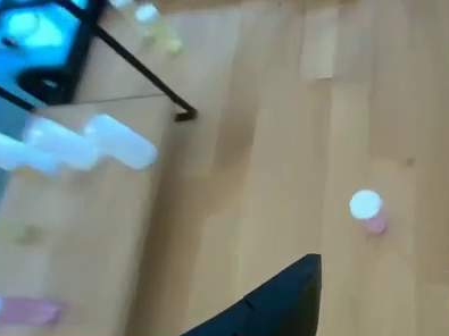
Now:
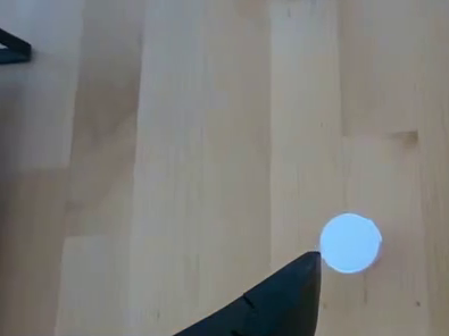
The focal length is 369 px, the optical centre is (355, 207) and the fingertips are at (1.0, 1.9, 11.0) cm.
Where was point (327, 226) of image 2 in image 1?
[354, 197]
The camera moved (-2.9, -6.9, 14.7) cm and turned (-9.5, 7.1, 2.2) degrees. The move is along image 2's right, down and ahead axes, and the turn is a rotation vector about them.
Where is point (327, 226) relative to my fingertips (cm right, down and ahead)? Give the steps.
In image 1: (354, 197)
Lens distortion: small
Without the rotation = (354, 197) rotated by (9.5, -7.1, -2.2) degrees = (306, 135)
Disparity in y = 135 − 226 = -91 px
Pixels from centre = 135 − 207 = -72 px
Depth = (focal length × move down − pixels from centre × move ahead) / disparity = (369 × (-6.9) − (-72) × 14.7) / (-91) = (-2546.1 − (-1058.4)) / (-91) = -1487.7 / (-91) = 16.3 cm
Right of the camera = (x − centre x) × depth / focal length = (327 − 355) × 16.3 / 369 = -1.2 cm
Down from the camera = (y − centre y) × depth / focal length = (226 − 207) × 16.3 / 369 = 0.8 cm
Offset = (right, down, depth) − fingertips = (-1.2, 0.8, 16.3) − (1.0, 1.9, 11.0) = (-2.2, -1.1, 5.3) cm
Is that point where the fingertips would close? no
